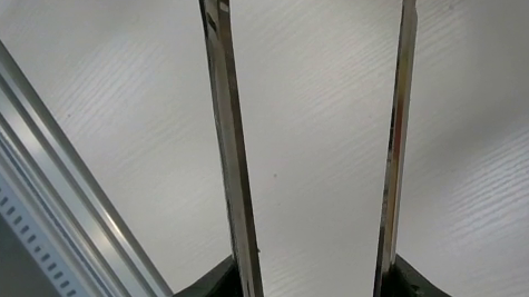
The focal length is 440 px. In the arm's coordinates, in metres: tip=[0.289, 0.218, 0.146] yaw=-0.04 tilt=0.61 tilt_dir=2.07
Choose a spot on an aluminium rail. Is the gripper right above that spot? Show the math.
Aluminium rail: at (46, 150)
Spot straight below the gripper: (388, 160)
Gap right in the picture: about -0.303 m
Gap up in the picture: about -0.025 m, after correcting for the viewing angle (in raw pixels, the point is above the landing spot)
Picture right, in the arm's axes = (cos(yaw), sin(yaw)) = (cos(-0.04), sin(-0.04)) = (0.999, -0.040)
Picture up, in the arm's axes = (-sin(yaw), cos(yaw)) = (0.040, 0.999)
Move = gap right * picture right + gap up * picture up = -0.303 * (0.999, -0.040) + (-0.025) * (0.040, 0.999) = (-0.304, -0.013) m
New position = tip + move = (0.289, 0.218) + (-0.304, -0.013) = (-0.015, 0.205) m
Distance to move = sqrt((-0.304)^2 + (-0.013)^2) = 0.304 m
Lined up (within 0.02 m)? 0.304 >= 0.02, so no
